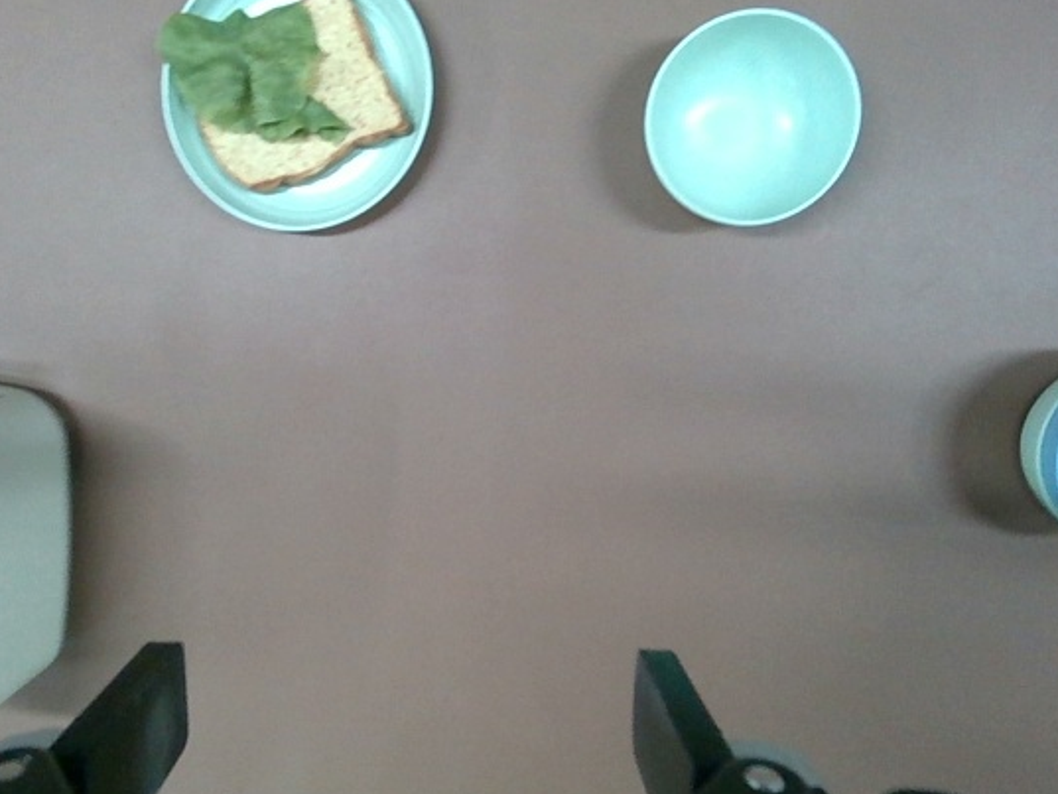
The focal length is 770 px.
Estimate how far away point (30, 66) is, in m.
0.59
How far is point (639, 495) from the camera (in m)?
0.59
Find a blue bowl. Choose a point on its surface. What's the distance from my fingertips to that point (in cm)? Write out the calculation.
Where the fingertips would meet: pixel (411, 691), depth: about 16.4 cm
Blue bowl: pixel (753, 103), depth: about 53.1 cm
Forward = object depth - fingertip depth = 53.1 - 16.4 = 36.7 cm
Right of the fingertips: about 21.6 cm
Down from the fingertips: about -27.1 cm
Distance = sqrt(forward^2 + right^2 + down^2) = sqrt(36.7^2 + 21.6^2 + (-27.1)^2) = 50.5 cm
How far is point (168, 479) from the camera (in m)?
0.63
